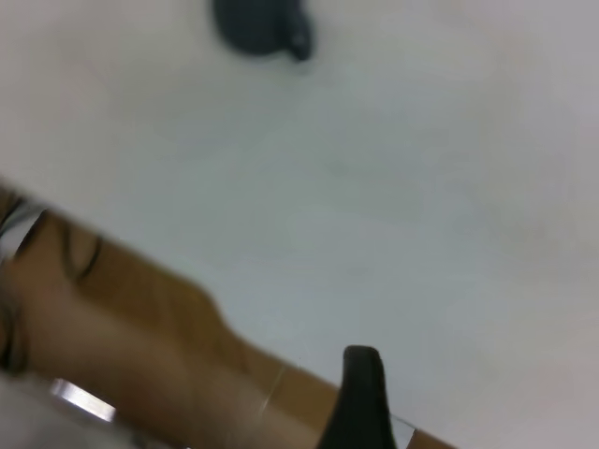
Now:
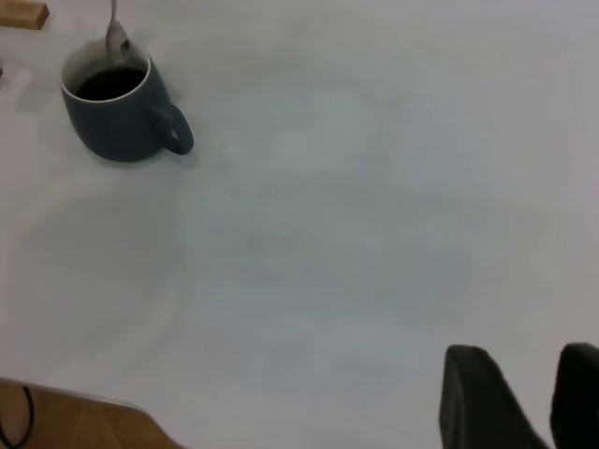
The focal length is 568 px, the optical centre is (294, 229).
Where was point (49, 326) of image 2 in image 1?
[142, 210]
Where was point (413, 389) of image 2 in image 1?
[451, 353]
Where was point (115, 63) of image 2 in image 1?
out of view
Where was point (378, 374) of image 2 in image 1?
[423, 332]
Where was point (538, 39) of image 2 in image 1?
out of view
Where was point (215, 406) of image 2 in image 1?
[271, 319]
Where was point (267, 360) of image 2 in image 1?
[325, 291]
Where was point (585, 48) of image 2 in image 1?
out of view
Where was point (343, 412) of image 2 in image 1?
[382, 355]
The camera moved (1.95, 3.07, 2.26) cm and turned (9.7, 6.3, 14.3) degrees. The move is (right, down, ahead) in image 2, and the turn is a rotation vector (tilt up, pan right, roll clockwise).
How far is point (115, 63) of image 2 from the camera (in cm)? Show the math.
Same point in image 1: out of view, so can't triangulate
Depth ≈ 56.7 cm
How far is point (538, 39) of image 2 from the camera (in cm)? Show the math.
Same point in image 1: out of view, so can't triangulate
Depth ≈ 68.0 cm
